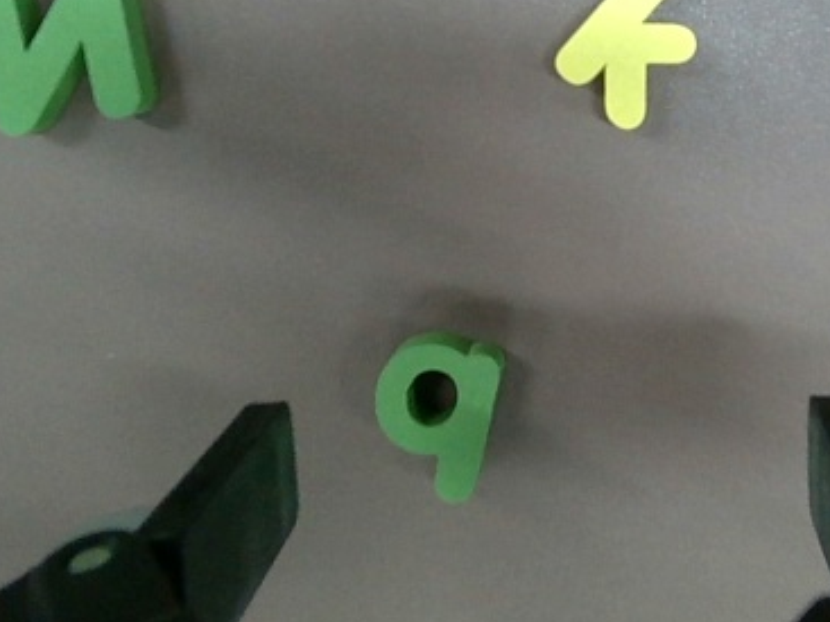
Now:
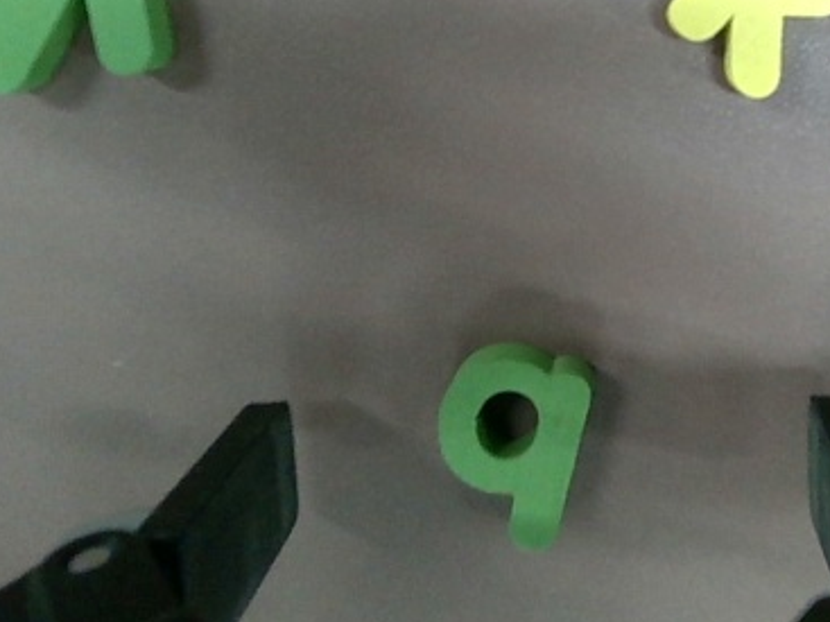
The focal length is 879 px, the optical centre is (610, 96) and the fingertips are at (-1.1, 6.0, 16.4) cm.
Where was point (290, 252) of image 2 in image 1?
[254, 261]
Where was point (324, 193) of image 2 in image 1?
[281, 212]
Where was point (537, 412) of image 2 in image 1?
[456, 388]
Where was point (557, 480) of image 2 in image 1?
[474, 444]
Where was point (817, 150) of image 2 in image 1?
[682, 170]
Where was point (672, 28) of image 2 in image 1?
[559, 74]
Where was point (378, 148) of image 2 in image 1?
[325, 175]
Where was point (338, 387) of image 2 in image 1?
[293, 369]
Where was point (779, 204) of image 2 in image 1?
[652, 215]
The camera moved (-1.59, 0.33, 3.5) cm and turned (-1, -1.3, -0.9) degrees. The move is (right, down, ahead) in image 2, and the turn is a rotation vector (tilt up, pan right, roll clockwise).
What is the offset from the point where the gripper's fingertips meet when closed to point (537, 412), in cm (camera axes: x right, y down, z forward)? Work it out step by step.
In image 1: (456, 388)
Lens distortion: small
With the camera's turn undone = (456, 388) rotated by (1, 1.3, 0.9) degrees = (473, 368)
Parallax in x = 473 - 537 = -64 px
Pixels from centre = 473 - 610 = -137 px
Depth = (focal length * move right - pixels from centre * move ahead) / parallax = (879 * (-1.59) - (-137) * 3.5) / (-64) = (-1397.61 - (-479.5)) / (-64) = -918.11 / (-64) = 14.3 cm
Right of the camera = (x - centre x) * depth / focal length = (537 - 610) * 14.3 / 879 = -1.2 cm
Down from the camera = (y - centre y) * depth / focal length = (412 - 96) * 14.3 / 879 = 5.1 cm
Offset = (right, down, depth) - fingertips = (-1.2, 5.1, 14.3) - (-1.1, 6.0, 16.4) = (-0.1, -0.9, -2.1) cm
Between the fingers? yes
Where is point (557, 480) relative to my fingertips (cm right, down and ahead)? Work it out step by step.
In image 1: (474, 444)
Lens distortion: small
With the camera's turn undone = (474, 444) rotated by (1, 1.3, 0.9) degrees = (490, 423)
Parallax in x = 490 - 557 = -67 px
Pixels from centre = 490 - 610 = -120 px
Depth = (focal length * move right - pixels from centre * move ahead) / parallax = (879 * (-1.59) - (-120) * 3.5) / (-67) = (-1397.61 - (-420)) / (-67) = -977.61 / (-67) = 14.6 cm
Right of the camera = (x - centre x) * depth / focal length = (557 - 610) * 14.6 / 879 = -0.9 cm
Down from the camera = (y - centre y) * depth / focal length = (480 - 96) * 14.6 / 879 = 6.4 cm
Offset = (right, down, depth) - fingertips = (-0.9, 6.4, 14.6) - (-1.1, 6.0, 16.4) = (0.2, 0.4, -1.8) cm
Between the fingers? yes
